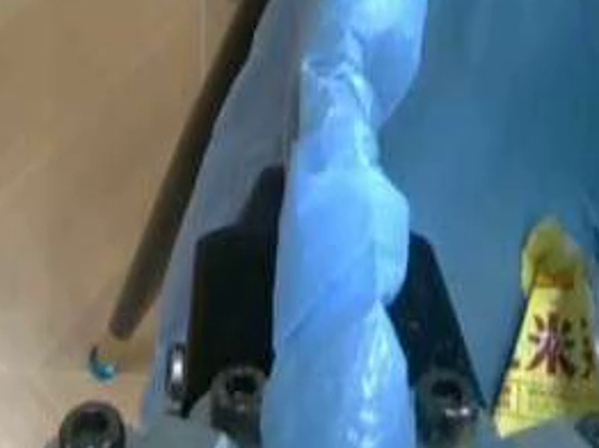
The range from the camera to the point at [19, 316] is 82.5 cm.
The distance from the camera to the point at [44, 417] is 80.8 cm.
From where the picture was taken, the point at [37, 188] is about 86.8 cm away.
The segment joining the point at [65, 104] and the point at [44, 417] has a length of 29.1 cm.
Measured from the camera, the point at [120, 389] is 83.8 cm away.
